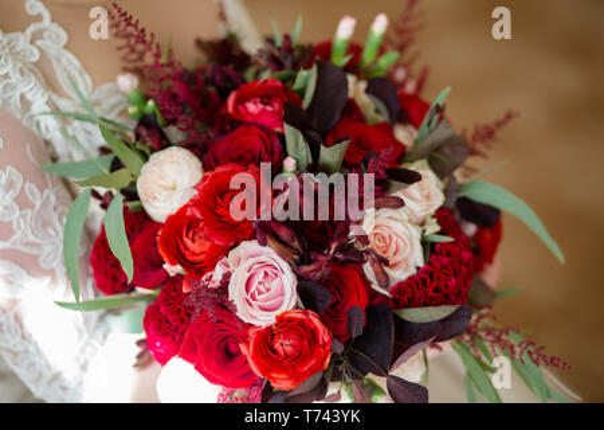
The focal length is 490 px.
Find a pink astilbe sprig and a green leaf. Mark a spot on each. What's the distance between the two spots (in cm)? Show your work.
Pink astilbe sprig: at (505, 341), depth: about 35.5 cm
Green leaf: at (74, 238), depth: about 34.5 cm
Difference in the image plane: about 31.6 cm
Depth difference = 35.5 - 34.5 = 1.0 cm
Total distance = sqrt(difference in the image plane^2 + depth difference^2) = sqrt(31.6^2 + 1.0^2) = 31.6 cm
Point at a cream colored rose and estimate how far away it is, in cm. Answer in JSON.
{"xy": [393, 245], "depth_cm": 32.1}
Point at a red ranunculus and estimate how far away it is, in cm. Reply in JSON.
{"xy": [289, 348], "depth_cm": 28.1}
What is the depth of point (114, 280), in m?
0.360
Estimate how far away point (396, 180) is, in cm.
32.1
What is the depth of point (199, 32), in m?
0.463
